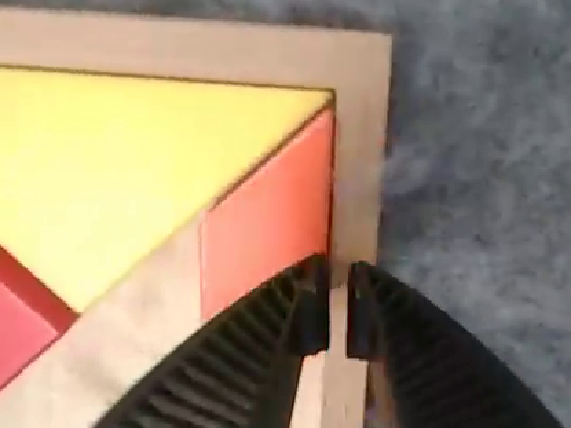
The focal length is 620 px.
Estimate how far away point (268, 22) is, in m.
0.119
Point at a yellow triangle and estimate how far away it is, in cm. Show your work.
Position in the image: (77, 169)
Edges: (114, 282), (129, 79)
Apparent size = sqrt((129 - 114)^2 + (282 - 79)^2) = 204 px
Physical size: about 4.3 cm
Distance from the camera = focal length * physical size / apparent size = 620 * 4.3 / 204 = 13.1 cm
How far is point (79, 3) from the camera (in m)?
0.122
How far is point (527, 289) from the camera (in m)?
0.136
